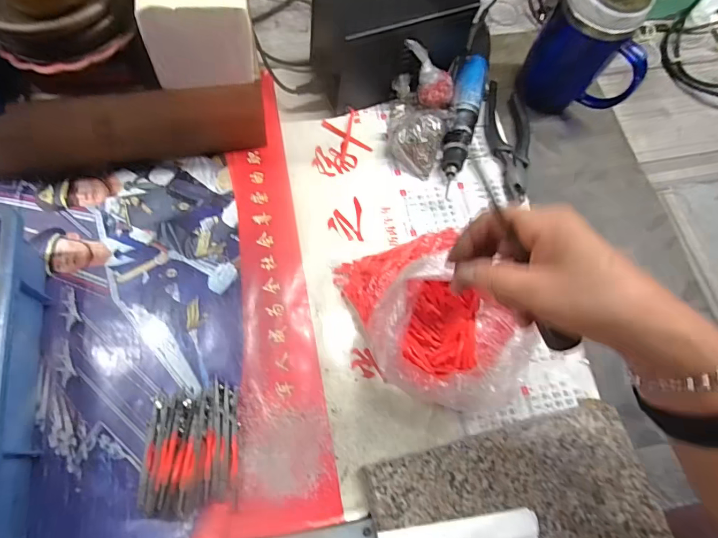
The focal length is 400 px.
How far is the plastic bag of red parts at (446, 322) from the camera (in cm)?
37.5
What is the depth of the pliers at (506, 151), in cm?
48.9
